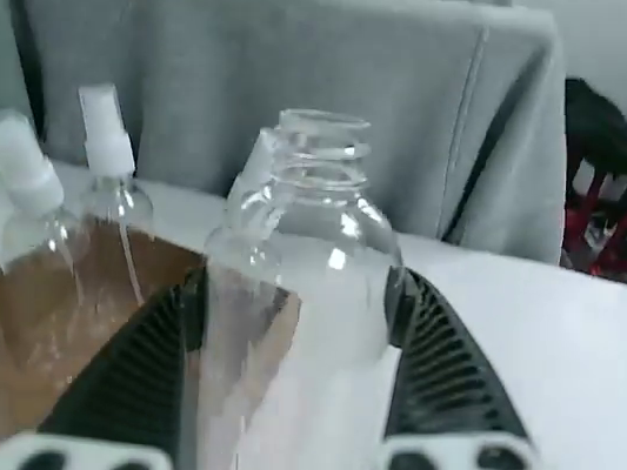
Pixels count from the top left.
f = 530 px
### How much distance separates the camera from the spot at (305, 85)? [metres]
The spot at (305, 85) sits about 0.397 m away.

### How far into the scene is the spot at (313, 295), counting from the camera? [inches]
It's about 4.8 in away.

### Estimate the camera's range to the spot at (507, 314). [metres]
Approximately 0.452 m.

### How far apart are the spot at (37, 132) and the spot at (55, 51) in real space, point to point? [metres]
Around 0.091 m.

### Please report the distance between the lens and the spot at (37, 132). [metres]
Close to 0.491 m.

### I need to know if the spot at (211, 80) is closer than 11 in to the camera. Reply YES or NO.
NO.

